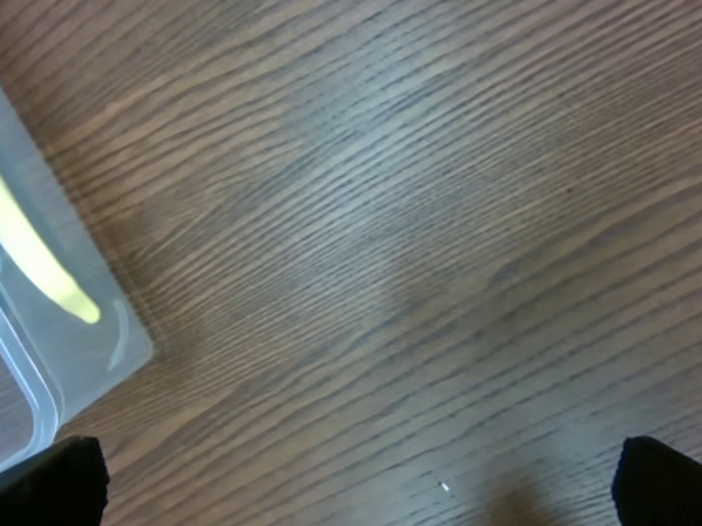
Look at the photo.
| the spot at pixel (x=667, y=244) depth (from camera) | 24.3 centimeters |
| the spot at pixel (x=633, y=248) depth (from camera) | 24.6 centimeters |
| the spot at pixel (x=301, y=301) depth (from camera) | 27.8 centimeters |
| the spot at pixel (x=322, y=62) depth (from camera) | 26.1 centimeters |
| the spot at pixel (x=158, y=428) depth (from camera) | 30.2 centimeters |
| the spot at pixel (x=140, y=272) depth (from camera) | 29.2 centimeters |
